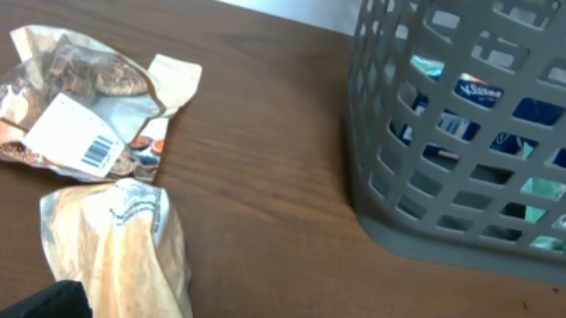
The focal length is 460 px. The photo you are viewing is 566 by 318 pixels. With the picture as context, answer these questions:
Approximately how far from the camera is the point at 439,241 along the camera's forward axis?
0.305 m

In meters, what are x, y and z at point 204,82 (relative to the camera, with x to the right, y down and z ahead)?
(-0.073, -0.073, 0.434)

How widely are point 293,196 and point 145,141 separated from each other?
112 millimetres

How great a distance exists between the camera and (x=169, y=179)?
327 mm

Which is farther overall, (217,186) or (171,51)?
(171,51)

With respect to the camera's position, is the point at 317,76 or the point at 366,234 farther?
the point at 317,76

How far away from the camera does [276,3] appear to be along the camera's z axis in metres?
0.589

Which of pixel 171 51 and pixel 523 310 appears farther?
pixel 171 51

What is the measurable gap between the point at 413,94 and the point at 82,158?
0.197 m

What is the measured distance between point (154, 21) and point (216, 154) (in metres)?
0.221

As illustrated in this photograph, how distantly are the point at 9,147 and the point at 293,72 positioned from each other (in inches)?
11.62

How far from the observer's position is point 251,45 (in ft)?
1.684

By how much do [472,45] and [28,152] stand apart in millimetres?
243

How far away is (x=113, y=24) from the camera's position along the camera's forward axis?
47.3 centimetres

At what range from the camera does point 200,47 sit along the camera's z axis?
482mm

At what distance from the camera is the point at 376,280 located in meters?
0.301

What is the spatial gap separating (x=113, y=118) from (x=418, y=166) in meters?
0.212

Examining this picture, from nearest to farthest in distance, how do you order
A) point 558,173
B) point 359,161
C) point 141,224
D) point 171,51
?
1. point 141,224
2. point 558,173
3. point 359,161
4. point 171,51

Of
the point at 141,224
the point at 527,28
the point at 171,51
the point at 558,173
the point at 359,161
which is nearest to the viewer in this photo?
the point at 527,28

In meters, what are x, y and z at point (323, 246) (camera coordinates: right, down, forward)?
(0.028, 0.060, 0.313)

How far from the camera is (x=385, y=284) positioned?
30.0cm

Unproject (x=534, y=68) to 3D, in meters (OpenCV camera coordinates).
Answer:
(0.113, -0.041, 0.198)

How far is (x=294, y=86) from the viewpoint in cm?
46.8
